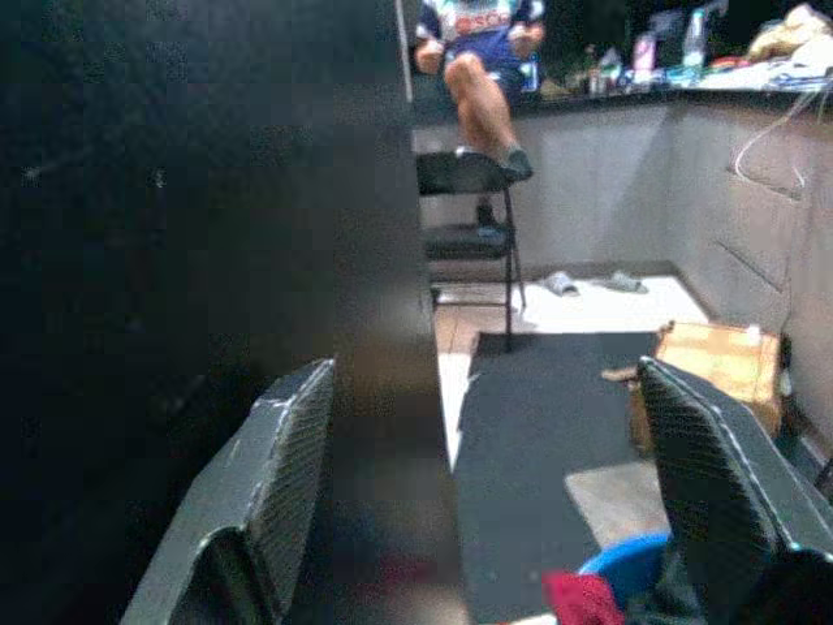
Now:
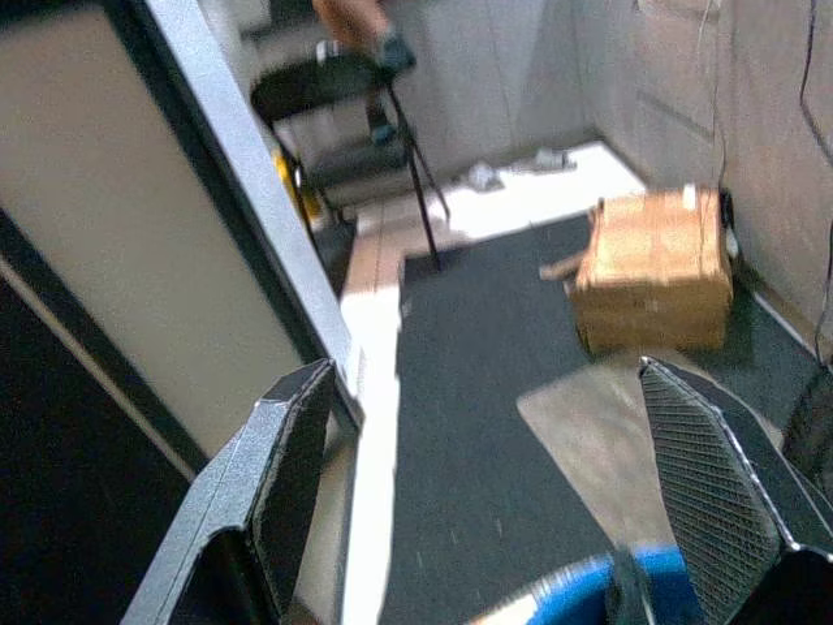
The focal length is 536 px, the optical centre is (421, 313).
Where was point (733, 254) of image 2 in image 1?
[786, 393]
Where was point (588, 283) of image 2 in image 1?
hidden
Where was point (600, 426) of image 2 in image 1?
[639, 513]
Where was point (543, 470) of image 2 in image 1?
[581, 537]
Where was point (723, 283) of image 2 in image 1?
[772, 411]
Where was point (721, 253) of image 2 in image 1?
[775, 387]
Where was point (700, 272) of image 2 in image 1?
[753, 398]
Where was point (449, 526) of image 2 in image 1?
[489, 564]
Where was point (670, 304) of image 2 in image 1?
hidden
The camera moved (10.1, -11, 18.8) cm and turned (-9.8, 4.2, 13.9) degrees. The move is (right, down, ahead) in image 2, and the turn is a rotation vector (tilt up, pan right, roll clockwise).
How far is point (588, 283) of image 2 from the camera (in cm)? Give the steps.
In image 1: hidden, so can't triangulate
Estimated depth ≈ 112.6 cm
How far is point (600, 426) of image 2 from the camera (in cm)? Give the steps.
In image 1: (639, 513)
Lens distortion: small
Without the rotation = (639, 513) rotated by (9.8, -4.2, -13.9) degrees = (615, 362)
Parallax in y = 362 − 426 = -64 px
Pixels from centre = 362 − 313 = 49 px
Depth = (focal length × move down − pixels from centre × move ahead) / parallax = (536 × (-11) − 49 × 18.8) / (-64) = (-5896 − 921.2) / (-64) = -6817.2 / (-64) = 106.5 cm
